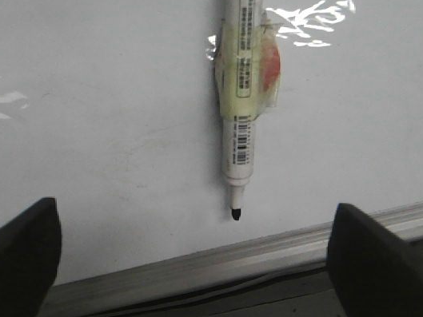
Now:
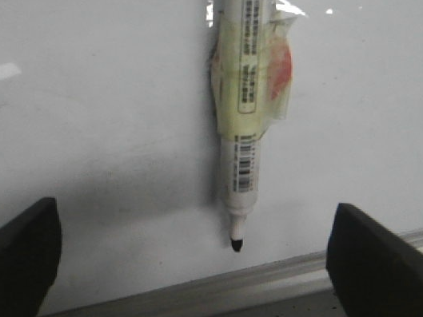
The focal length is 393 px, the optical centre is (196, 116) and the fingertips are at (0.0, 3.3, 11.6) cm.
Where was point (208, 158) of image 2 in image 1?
[213, 142]
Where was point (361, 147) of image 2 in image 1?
[341, 134]
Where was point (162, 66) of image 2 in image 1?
[176, 65]
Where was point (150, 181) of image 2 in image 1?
[164, 161]
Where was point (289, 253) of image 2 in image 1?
[281, 228]
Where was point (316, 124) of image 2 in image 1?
[302, 114]
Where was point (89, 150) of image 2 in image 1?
[114, 133]
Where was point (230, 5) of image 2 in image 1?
[230, 12]
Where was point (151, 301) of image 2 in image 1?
[161, 270]
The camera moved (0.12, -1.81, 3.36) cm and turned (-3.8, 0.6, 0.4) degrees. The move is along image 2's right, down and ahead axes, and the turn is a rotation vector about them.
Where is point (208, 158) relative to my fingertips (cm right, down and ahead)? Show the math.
Same point in image 1: (213, 142)
Lens distortion: small
With the camera's turn undone = (213, 142) rotated by (3.8, -0.6, -0.4) degrees = (209, 116)
Disparity in y = 116 - 158 = -42 px
Pixels from centre = 116 - 116 = 0 px
Depth = (focal length × move down - pixels from centre × move ahead) / disparity = (393 × (-1.81) - 0 × 3.36) / (-42) = (-711.33 - 0) / (-42) = -711.33 / (-42) = 16.9 cm
Right of the camera = (x - centre x) × depth / focal length = (208 - 196) × 16.9 / 393 = 0.5 cm
Down from the camera = (y - centre y) × depth / focal length = (158 - 116) × 16.9 / 393 = 1.8 cm
Offset = (right, down, depth) - fingertips = (0.5, 1.8, 16.9) - (0.0, 3.3, 11.6) = (0.5, -1.5, 5.3) cm
Between the fingers? no
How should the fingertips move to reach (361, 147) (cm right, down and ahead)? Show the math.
Same point in image 1: (341, 134)
Lens distortion: small
With the camera's turn undone = (341, 134) rotated by (3.8, -0.6, -0.4) degrees = (336, 107)
Disparity in y = 107 - 147 = -40 px
Pixels from centre = 107 - 116 = -9 px
Depth = (focal length × move down - pixels from centre × move ahead) / disparity = (393 × (-1.81) - (-9) × 3.36) / (-40) = (-711.33 - (-30.24)) / (-40) = -681.09 / (-40) = 17.0 cm
Right of the camera = (x - centre x) × depth / focal length = (361 - 196) × 17.0 / 393 = 7.1 cm
Down from the camera = (y - centre y) × depth / focal length = (147 - 116) × 17.0 / 393 = 1.3 cm
Offset = (right, down, depth) - fingertips = (7.1, 1.3, 17.0) - (0.0, 3.3, 11.6) = (7.1, -2.0, 5.4) cm
Between the fingers? no
